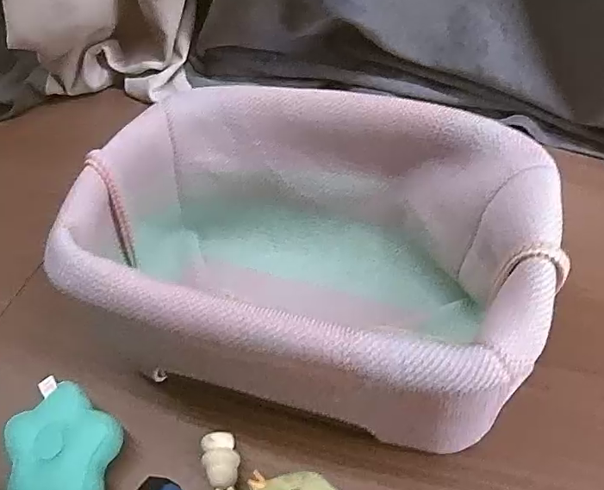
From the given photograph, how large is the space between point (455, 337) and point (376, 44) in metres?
0.292

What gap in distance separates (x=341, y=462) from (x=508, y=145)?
17.9 cm

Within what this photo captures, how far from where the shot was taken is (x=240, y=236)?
33.4 cm

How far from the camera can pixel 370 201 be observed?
30.4 cm

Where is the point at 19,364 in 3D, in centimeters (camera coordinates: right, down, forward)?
(-19.7, 7.2, 32.0)

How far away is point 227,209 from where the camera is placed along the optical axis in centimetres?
32.7

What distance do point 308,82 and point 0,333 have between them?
0.362 metres

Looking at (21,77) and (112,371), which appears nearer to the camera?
(112,371)

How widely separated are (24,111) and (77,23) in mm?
182

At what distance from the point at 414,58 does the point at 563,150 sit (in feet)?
0.519

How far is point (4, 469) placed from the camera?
0.264 meters

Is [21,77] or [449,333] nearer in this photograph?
[449,333]

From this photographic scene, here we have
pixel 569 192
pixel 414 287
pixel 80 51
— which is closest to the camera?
pixel 414 287

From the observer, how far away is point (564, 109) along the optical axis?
42.2 cm

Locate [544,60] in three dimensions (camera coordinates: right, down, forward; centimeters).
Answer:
(20.0, -16.7, 40.8)

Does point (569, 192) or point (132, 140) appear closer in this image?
point (132, 140)

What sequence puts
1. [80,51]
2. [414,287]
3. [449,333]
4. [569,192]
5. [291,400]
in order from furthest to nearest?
[80,51] → [569,192] → [414,287] → [449,333] → [291,400]

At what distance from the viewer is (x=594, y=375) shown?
0.268m

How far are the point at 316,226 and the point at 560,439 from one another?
18.7cm

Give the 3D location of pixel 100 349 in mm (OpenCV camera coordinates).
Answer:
(-132, 62, 321)

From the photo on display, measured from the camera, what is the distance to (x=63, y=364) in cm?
31.5

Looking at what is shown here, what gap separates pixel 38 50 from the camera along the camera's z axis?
47.7cm

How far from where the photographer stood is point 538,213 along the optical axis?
0.206 m
